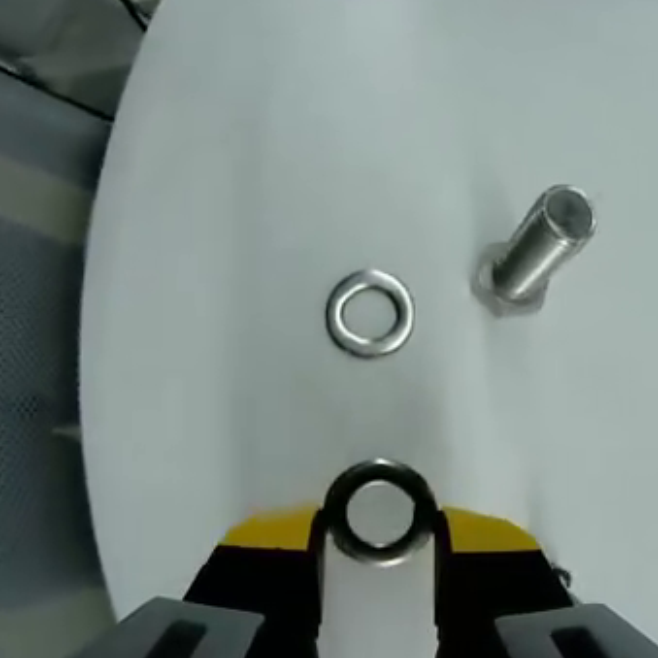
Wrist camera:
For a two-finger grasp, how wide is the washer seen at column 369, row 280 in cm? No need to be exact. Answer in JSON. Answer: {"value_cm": 4}
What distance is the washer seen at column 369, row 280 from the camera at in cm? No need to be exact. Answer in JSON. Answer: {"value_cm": 17}
